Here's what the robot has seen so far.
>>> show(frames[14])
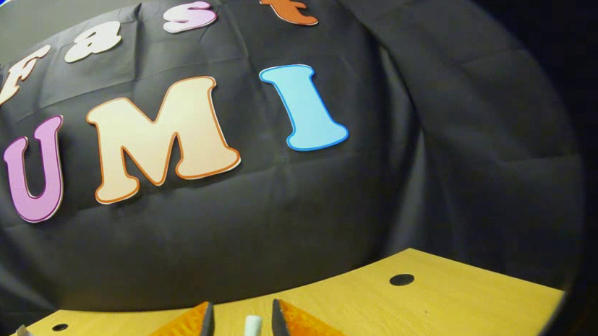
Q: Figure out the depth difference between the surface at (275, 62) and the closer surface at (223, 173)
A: About 10.9 centimetres further away.
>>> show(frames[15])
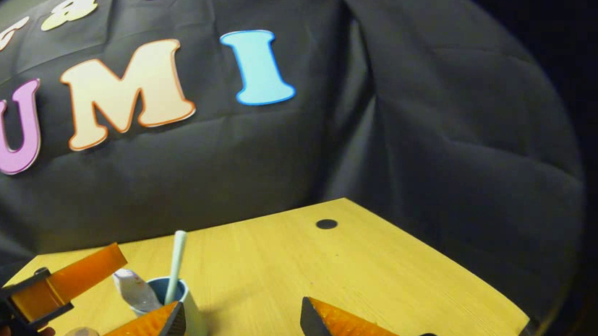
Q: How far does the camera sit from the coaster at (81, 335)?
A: 13.3 centimetres from the camera.
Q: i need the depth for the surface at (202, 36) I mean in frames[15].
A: The surface at (202, 36) sits about 53.5 centimetres away.
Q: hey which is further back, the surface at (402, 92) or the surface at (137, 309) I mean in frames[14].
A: The surface at (402, 92), it's more distant.
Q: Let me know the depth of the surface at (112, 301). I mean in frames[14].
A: The camera is 35.9 centimetres from the surface at (112, 301).
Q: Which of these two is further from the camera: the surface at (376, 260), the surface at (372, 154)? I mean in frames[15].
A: The surface at (372, 154) is more distant.
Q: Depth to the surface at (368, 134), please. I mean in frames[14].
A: The depth is 63.4 centimetres.
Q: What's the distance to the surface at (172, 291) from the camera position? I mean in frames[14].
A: Depth: 42.0 centimetres.
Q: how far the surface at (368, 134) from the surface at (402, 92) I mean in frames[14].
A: Looks like 27.7 centimetres.
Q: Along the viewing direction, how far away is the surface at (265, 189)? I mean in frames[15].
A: The surface at (265, 189) sits about 66.9 centimetres away.
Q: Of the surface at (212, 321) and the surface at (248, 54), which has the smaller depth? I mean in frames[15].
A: The surface at (212, 321) is closer.
